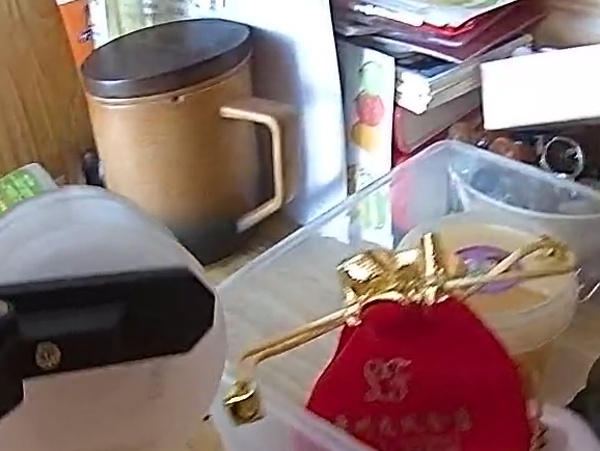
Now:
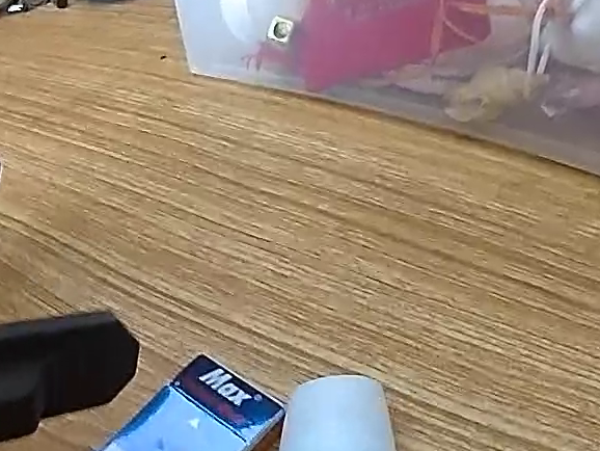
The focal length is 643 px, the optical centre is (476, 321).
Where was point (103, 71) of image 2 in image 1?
hidden
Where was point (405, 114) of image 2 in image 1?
out of view
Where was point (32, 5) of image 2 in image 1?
hidden
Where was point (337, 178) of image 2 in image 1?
out of view
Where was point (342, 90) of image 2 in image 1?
out of view
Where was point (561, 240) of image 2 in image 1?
out of view
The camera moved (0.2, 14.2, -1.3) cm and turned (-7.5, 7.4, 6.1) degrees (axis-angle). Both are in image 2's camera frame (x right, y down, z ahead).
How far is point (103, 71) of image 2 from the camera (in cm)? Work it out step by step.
Match in image 1: hidden, so can't triangulate
Depth: about 24.3 cm
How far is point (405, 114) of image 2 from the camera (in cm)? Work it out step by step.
Match in image 1: out of view, so can't triangulate
Depth: about 21.7 cm
